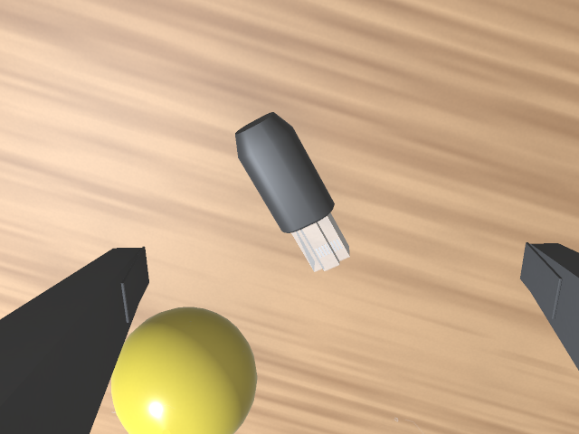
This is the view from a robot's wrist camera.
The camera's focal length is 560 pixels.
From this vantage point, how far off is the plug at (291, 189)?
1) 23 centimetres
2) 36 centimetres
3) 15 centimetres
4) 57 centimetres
3) 15 centimetres
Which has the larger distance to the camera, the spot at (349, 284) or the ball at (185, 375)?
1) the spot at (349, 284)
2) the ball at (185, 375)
1) the spot at (349, 284)
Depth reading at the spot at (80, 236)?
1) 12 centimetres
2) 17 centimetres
2) 17 centimetres
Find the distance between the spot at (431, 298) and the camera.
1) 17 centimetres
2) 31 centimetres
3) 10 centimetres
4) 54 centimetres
1) 17 centimetres
